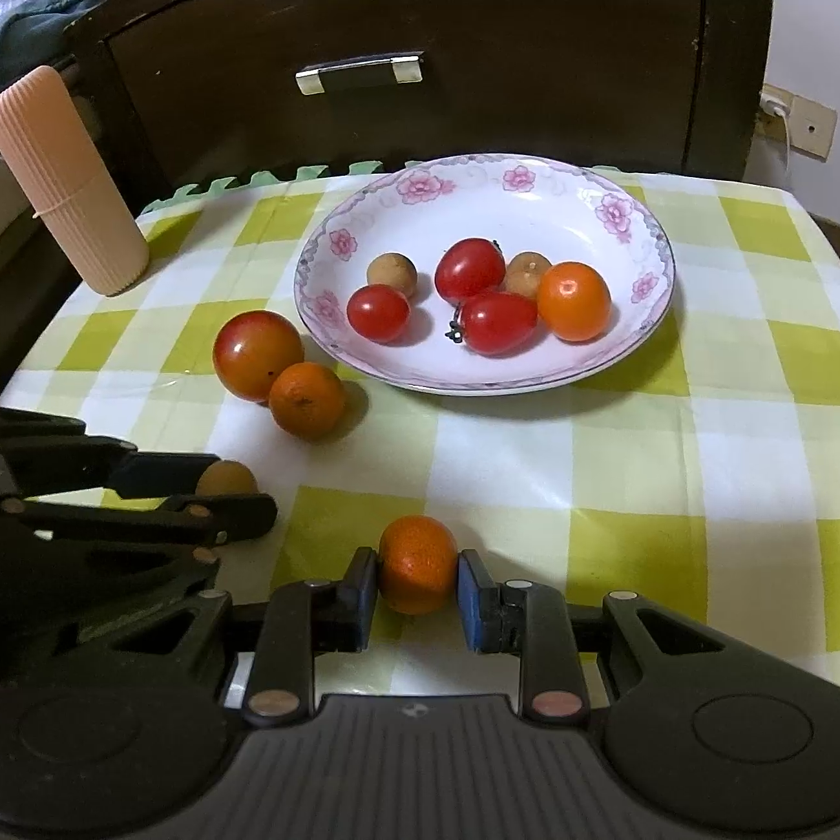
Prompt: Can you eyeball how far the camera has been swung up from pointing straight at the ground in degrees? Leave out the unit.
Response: 33

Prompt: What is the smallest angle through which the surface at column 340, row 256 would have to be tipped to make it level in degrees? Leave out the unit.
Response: 46

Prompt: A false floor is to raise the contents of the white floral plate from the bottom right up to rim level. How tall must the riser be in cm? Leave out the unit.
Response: 2.9

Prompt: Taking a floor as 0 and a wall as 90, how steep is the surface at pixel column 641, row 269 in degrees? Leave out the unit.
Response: 50

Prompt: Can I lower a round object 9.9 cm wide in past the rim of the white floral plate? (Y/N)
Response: Y

